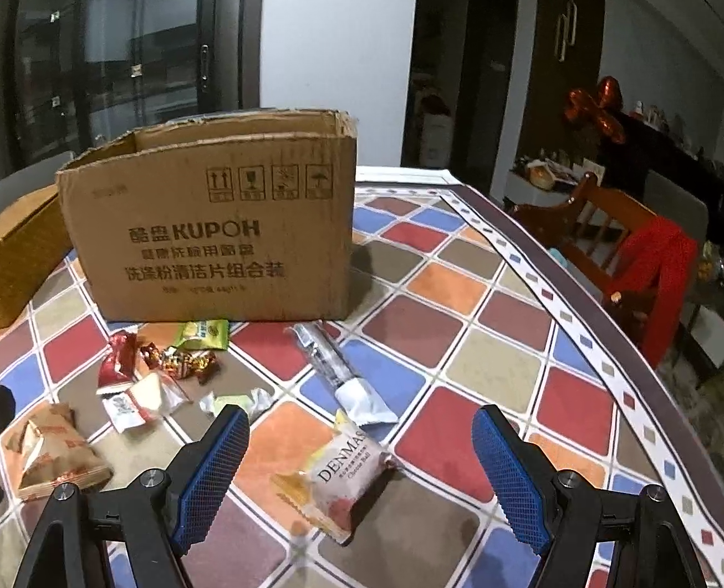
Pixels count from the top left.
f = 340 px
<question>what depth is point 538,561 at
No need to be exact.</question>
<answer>128 millimeters.</answer>
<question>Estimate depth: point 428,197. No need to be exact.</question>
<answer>557 millimeters.</answer>
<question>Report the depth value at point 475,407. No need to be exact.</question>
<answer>221 millimeters.</answer>
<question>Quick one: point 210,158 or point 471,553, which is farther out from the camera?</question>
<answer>Point 210,158.</answer>
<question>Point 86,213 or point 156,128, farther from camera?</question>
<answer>Point 156,128.</answer>
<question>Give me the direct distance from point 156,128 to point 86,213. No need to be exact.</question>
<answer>150 millimeters.</answer>
